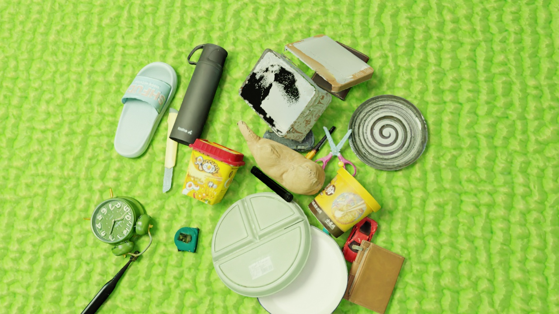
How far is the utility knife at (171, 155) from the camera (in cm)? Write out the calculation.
Opposite edges: (174, 108), (168, 191)
True size across the line of sight ~ 19.7 cm
Apparent size = sqrt((174 - 168)**2 + (191 - 108)**2) = 83 px
Focal length ~ 400 px
Depth = focal length * true size / apparent size = 400 * 19.7 / 83 = 94.9 cm
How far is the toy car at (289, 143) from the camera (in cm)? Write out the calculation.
Opposite edges: (263, 137), (314, 137)
True size across the line of sight ~ 11.8 cm
Apparent size = 314 - 263 = 51 px
Depth = focal length * true size / apparent size = 400 * 11.8 / 51 = 92.5 cm
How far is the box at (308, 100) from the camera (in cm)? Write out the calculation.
Opposite edges: (264, 121), (346, 45)
True size across the line of sight ~ 24.7 cm
Apparent size = sqrt((346 - 264)**2 + (121 - 45)**2) = 112 px
Depth = focal length * true size / apparent size = 400 * 24.7 / 112 = 88.2 cm
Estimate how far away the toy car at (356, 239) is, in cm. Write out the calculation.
Opposite edges: (370, 218), (347, 261)
True size across the line of sight ~ 10.7 cm
Apparent size = sqrt((370 - 347)**2 + (261 - 218)**2) = 49 px
Depth = focal length * true size / apparent size = 400 * 10.7 / 49 = 87.3 cm
